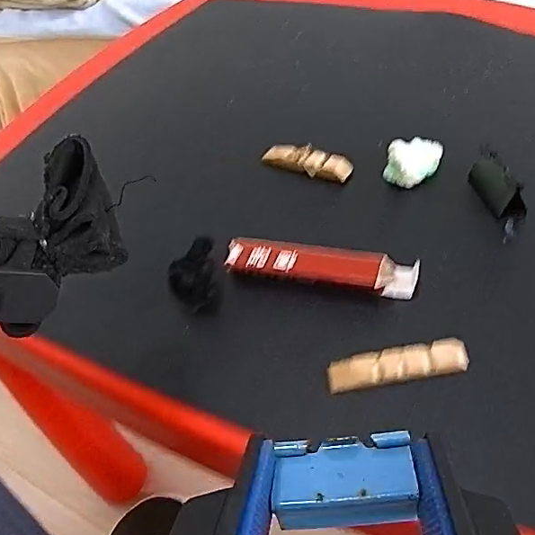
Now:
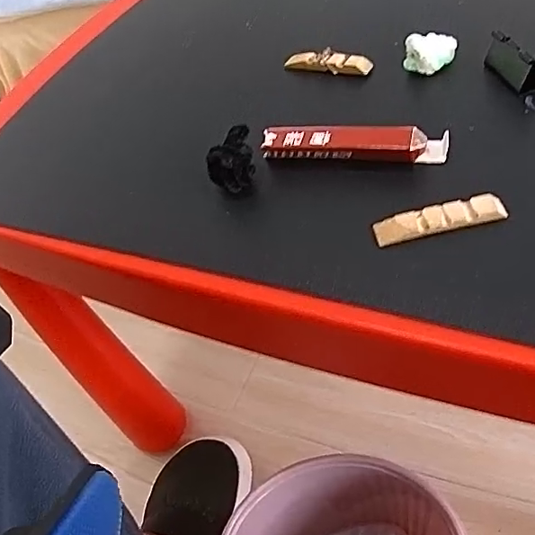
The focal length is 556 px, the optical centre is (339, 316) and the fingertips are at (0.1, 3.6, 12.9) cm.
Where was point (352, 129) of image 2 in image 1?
[319, 251]
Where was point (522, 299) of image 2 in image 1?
[470, 463]
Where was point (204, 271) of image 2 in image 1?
[160, 394]
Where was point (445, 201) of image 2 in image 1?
[406, 344]
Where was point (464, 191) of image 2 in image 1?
[427, 334]
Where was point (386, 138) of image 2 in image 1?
[353, 266]
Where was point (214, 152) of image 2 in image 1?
[175, 267]
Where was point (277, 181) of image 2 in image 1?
[238, 299]
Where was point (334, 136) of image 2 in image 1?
[300, 258]
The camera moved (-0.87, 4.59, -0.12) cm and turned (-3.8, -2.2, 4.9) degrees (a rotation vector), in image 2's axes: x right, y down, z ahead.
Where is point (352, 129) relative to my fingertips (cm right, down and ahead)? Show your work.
Match in image 1: (319, 251)
Lens distortion: too large to triangulate
Estimated depth ≈ 26.6 cm
Right of the camera ≈ 0.6 cm
Down from the camera ≈ -9.3 cm
Offset = (right, down, depth) - fingertips = (0.6, -9.3, 26.6) - (0.1, 3.6, 12.9) = (0.5, -12.9, 13.7) cm
Between the fingers? no
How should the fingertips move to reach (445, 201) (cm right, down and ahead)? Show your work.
Match in image 1: (406, 344)
Lens distortion: small
With the camera's turn undone = (406, 344) rotated by (3.8, 2.2, -4.9) degrees = (428, 300)
Parallax in y = 300 - 201 = 99 px
Pixels from centre = 300 - 316 = -16 px
Depth = (focal length * move down - pixels from centre * move ahead) / parallax = (556 * 4.59 - (-16) * (-0.12)) / 99 = (2552.04 - 1.92) / 99 = 2550.12 / 99 = 25.8 cm
Right of the camera ≈ 5.0 cm
Down from the camera ≈ -5.5 cm
Offset = (right, down, depth) - fingertips = (5.0, -5.5, 25.8) - (0.1, 3.6, 12.9) = (4.9, -9.1, 12.9) cm
Between the fingers? no
